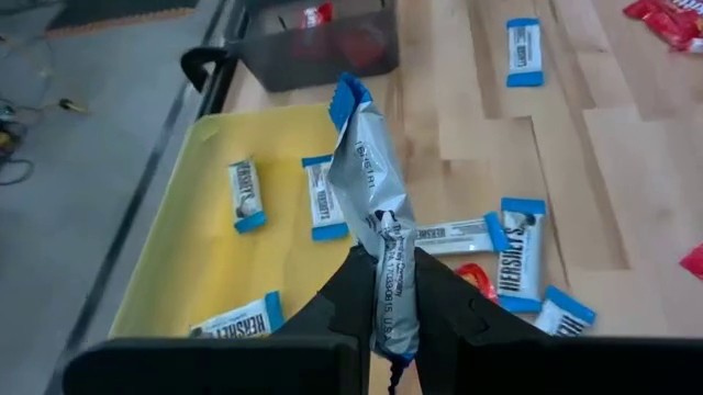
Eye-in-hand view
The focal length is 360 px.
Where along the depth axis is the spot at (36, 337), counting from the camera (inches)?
about 58.7 in
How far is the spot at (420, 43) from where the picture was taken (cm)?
about 42.9 cm
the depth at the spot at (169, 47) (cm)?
about 230.3 cm
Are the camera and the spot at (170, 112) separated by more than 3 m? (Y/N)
N
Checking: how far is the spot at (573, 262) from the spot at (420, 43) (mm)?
about 300 mm
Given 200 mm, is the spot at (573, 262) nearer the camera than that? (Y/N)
N
